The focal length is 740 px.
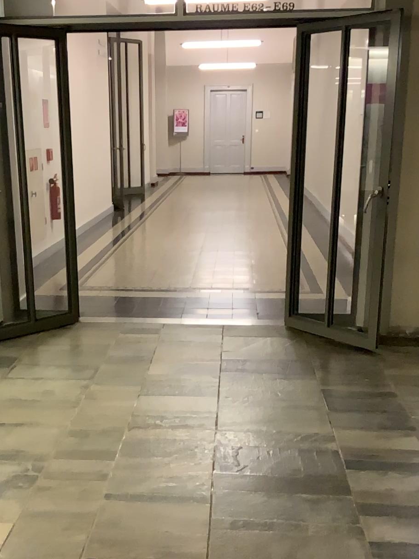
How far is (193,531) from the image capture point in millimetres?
2758

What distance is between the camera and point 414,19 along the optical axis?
5060 millimetres

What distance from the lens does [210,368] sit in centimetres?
452

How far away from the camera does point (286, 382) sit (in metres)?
4.34

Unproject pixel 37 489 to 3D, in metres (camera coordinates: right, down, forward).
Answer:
(-0.73, 0.89, 3.05)

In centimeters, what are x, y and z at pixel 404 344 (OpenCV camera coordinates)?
(132, 44, 507)

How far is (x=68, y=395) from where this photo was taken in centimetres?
406

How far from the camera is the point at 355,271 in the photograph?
487 centimetres

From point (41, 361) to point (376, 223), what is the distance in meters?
2.31

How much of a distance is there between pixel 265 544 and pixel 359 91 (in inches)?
121

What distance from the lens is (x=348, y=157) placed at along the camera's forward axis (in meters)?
4.88

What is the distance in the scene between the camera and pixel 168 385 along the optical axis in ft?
13.9

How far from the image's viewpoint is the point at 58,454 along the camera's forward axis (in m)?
3.37

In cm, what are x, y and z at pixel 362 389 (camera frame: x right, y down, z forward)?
(88, 63, 427)
